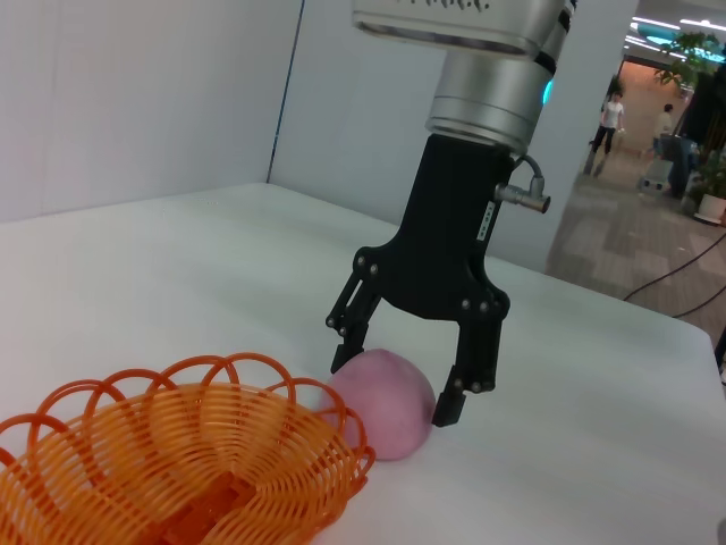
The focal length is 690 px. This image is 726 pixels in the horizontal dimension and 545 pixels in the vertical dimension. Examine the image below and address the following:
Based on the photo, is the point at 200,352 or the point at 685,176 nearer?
the point at 200,352

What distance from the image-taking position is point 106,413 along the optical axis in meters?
0.28

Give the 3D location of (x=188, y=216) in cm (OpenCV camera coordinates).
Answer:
(-16.4, -5.9, 68.4)

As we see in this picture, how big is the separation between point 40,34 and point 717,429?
568 millimetres

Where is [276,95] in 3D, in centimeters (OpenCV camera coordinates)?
(-9.7, -22.0, 84.6)

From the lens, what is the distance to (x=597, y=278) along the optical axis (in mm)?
2519

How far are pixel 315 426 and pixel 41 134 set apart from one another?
37.1 centimetres

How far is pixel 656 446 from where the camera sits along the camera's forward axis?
1.467 ft

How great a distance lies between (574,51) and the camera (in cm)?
75.4

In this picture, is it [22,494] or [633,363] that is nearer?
[22,494]

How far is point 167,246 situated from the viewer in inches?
23.08

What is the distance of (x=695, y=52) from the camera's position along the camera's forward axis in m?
3.55

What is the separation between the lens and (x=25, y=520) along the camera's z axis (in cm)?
24.5

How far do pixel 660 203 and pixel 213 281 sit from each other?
3.82m

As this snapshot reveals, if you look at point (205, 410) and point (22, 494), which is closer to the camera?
point (22, 494)

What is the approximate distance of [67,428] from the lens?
269mm

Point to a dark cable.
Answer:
(670,274)

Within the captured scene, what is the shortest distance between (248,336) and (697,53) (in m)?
3.76
